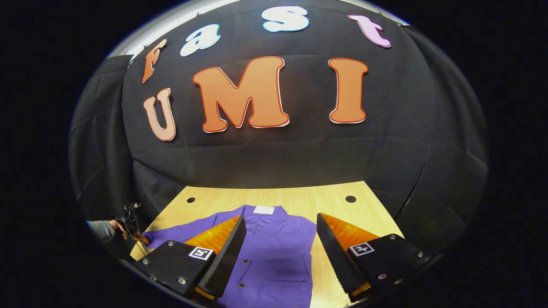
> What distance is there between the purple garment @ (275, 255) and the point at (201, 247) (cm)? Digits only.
39.0
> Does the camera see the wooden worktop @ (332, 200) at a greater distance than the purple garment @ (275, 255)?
yep
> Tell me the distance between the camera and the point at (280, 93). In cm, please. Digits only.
46.3
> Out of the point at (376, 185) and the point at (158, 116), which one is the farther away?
point at (376, 185)
